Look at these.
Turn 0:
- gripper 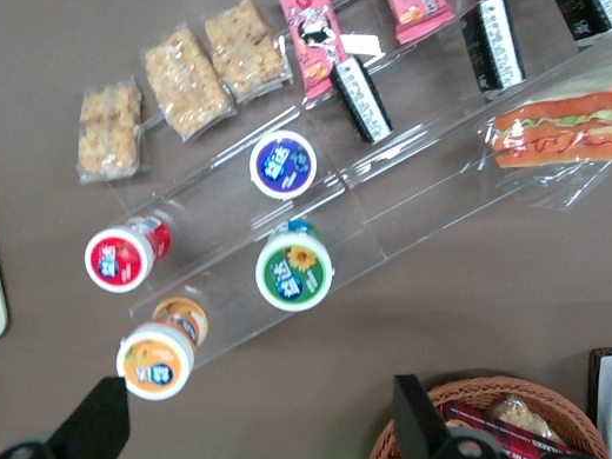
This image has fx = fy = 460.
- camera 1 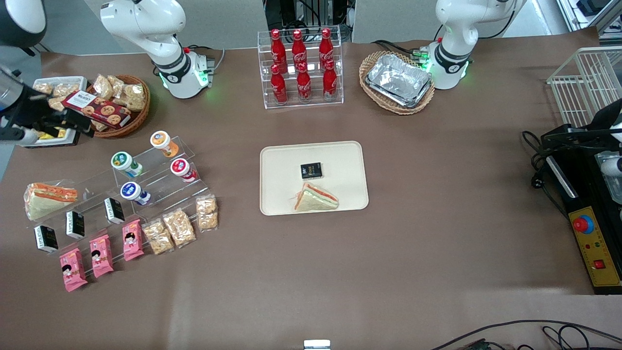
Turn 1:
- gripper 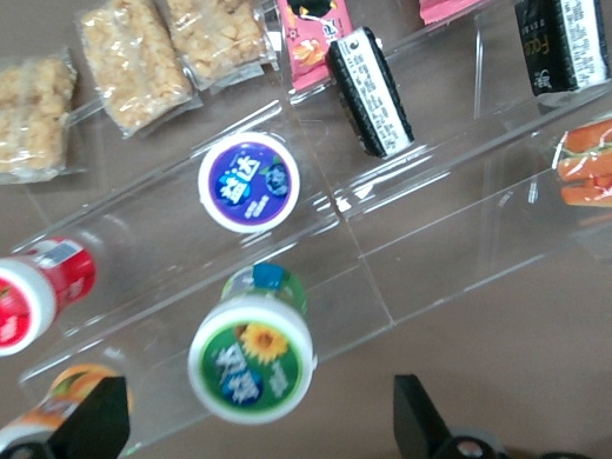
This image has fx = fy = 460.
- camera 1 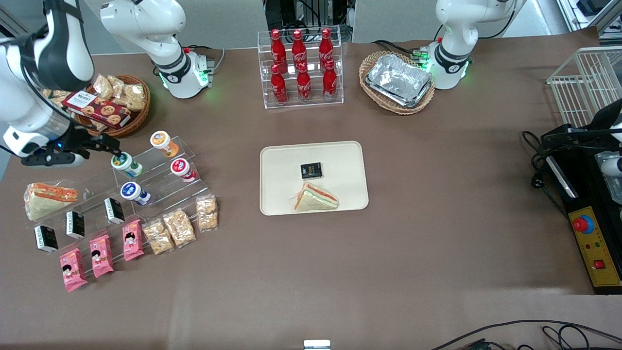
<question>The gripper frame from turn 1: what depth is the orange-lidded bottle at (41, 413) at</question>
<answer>approximately 23 centimetres</answer>
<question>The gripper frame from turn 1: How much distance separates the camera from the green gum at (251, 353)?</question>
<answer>approximately 20 centimetres</answer>
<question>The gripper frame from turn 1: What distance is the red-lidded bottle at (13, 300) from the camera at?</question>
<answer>approximately 25 centimetres</answer>
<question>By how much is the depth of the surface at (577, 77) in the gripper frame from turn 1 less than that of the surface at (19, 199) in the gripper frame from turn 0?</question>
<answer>28 centimetres</answer>
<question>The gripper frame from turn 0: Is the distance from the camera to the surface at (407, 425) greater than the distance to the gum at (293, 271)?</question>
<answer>no</answer>
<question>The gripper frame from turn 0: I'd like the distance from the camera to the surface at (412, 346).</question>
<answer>approximately 58 centimetres</answer>
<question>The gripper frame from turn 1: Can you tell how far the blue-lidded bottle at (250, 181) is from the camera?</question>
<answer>approximately 24 centimetres</answer>
